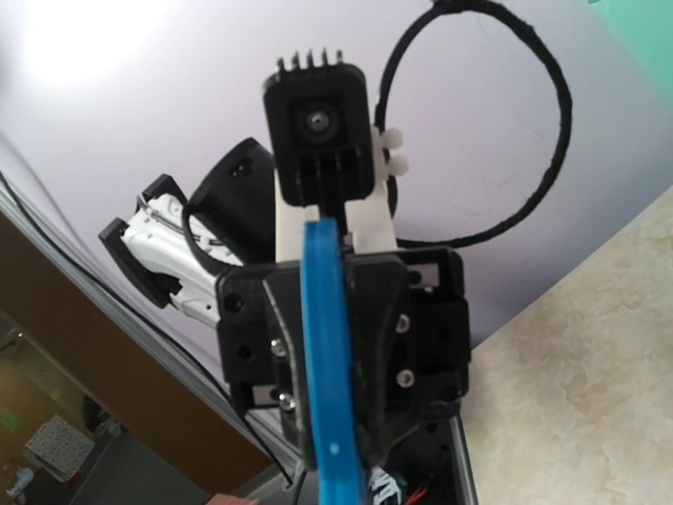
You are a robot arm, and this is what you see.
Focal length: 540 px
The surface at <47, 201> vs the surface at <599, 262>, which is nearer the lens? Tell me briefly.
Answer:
The surface at <599, 262>, by the look of it.
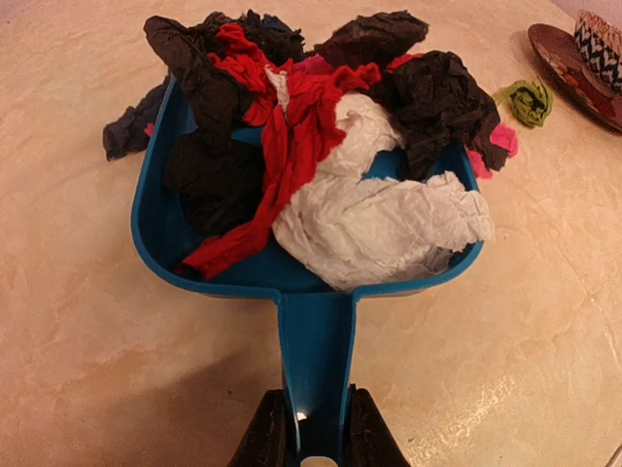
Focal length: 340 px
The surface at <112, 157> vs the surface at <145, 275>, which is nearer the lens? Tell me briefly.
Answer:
The surface at <145, 275>, by the look of it.
